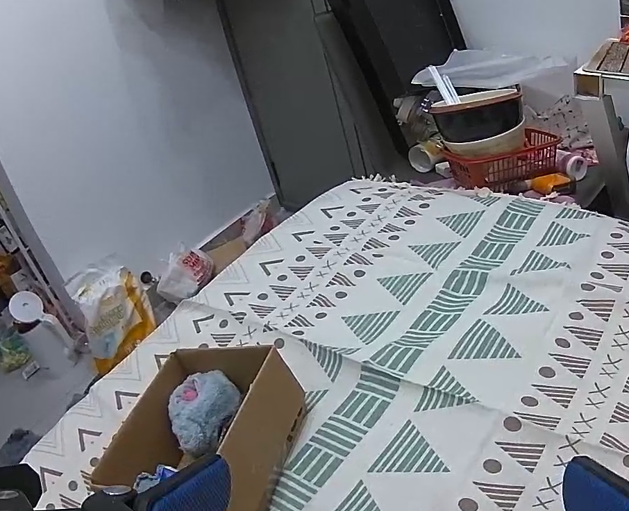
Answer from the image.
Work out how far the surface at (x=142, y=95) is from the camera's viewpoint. 1625 millimeters
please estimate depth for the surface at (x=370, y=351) 601 millimeters
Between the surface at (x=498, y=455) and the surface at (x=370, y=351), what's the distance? 210 millimeters
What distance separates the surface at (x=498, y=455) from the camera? 433 millimeters
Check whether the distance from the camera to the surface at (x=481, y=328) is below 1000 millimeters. Yes
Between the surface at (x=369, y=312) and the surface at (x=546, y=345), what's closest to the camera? The surface at (x=546, y=345)
